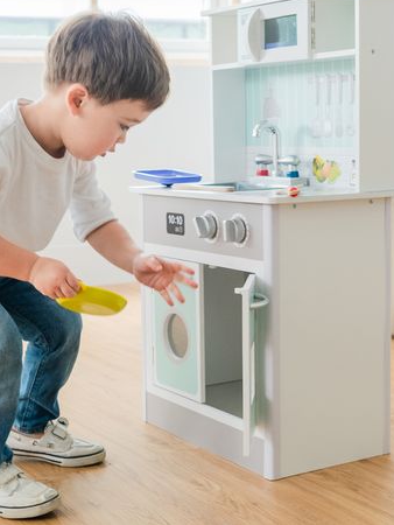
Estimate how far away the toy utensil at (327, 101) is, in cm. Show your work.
Opposite edges: (327, 75), (327, 135)
Physical span ≈ 14.7 cm
Span in the image = 135 − 75 = 60 px
Focal length ≈ 970 px
Depth = focal length × physical span ÷ span in the image = 970 × 14.7 ÷ 60 = 237.7 cm
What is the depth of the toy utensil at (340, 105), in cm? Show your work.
Opposite edges: (341, 74), (338, 137)
Physical span ≈ 15.3 cm
Span in the image = √((341 − 338)² + (137 − 74)²) = 63 px
Depth = focal length × physical span ÷ span in the image = 970 × 15.3 ÷ 63 = 235.6 cm
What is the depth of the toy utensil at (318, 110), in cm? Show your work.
Opposite edges: (317, 75), (317, 138)
Physical span ≈ 15.4 cm
Span in the image = 138 − 75 = 63 px
Depth = focal length × physical span ÷ span in the image = 970 × 15.4 ÷ 63 = 237.1 cm
